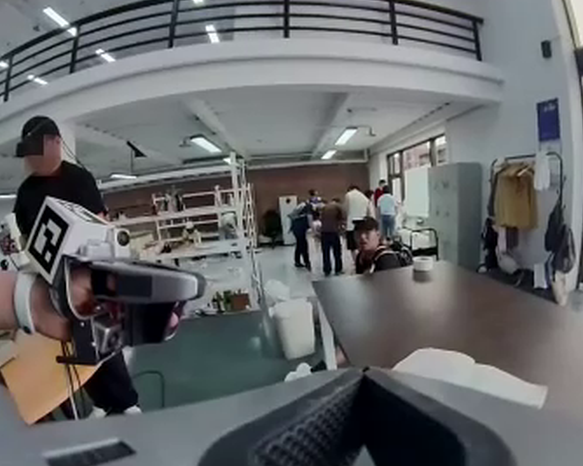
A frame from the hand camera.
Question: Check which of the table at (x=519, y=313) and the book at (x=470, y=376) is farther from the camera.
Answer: The table

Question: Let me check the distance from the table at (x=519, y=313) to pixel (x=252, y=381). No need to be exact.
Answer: 1.8 m

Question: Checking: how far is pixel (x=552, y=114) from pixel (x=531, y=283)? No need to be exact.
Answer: 2.0 m

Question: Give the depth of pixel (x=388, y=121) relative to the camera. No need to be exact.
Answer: 4.7 m

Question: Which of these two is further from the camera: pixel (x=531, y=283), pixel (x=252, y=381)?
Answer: Pixel (x=531, y=283)

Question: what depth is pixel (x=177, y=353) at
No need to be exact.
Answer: 2.4 m

